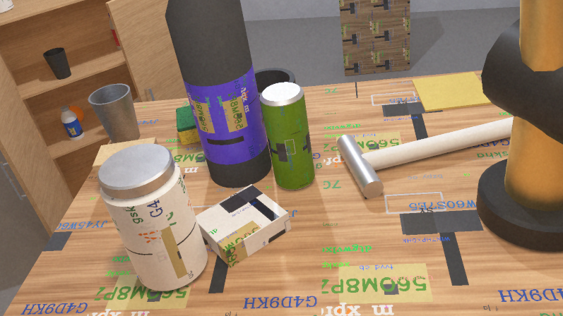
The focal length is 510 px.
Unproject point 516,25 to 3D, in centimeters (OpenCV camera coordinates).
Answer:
(22.1, -12.5, 48.5)

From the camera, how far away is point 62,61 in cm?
186.3

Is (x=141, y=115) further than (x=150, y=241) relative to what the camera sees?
Yes

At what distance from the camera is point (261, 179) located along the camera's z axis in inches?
27.25

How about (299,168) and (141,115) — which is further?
(141,115)

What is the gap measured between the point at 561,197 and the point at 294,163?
293mm

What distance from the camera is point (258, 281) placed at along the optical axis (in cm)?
54.8

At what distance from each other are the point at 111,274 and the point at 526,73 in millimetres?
483

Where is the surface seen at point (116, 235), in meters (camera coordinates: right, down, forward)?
(-0.209, 0.098, 0.643)

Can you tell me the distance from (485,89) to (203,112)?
320mm

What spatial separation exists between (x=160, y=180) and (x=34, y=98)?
1907 millimetres

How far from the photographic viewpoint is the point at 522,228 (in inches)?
20.39

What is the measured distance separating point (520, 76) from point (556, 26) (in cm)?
6.1

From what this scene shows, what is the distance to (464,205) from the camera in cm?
59.7

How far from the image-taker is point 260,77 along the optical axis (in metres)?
0.858

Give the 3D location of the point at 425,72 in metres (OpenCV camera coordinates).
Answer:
(0.745, -0.444, 2.655)

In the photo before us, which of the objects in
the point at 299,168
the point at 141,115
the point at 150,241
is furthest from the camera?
the point at 141,115

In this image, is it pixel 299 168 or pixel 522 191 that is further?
pixel 299 168

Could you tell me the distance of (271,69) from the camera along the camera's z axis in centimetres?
85.4

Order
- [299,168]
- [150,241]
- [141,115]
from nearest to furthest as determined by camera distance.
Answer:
1. [150,241]
2. [299,168]
3. [141,115]

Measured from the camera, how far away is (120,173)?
489mm

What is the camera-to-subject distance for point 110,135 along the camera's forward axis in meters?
0.804

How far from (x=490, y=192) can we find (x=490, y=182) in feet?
0.060
